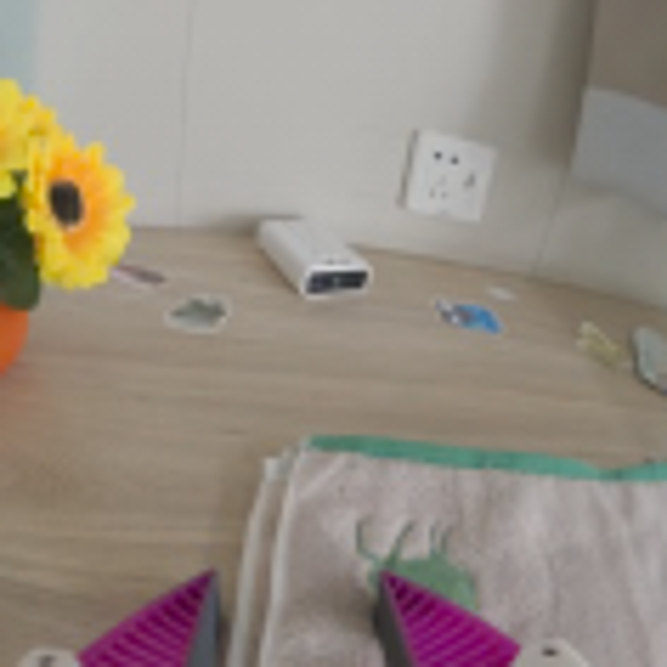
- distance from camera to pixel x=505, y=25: 40.6cm
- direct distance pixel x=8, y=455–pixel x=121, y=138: 35.1cm
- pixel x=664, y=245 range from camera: 55.2cm
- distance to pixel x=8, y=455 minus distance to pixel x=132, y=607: 5.1cm
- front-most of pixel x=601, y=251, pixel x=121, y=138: pixel x=121, y=138
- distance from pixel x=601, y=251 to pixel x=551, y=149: 15.5cm
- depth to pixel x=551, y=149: 48.2cm
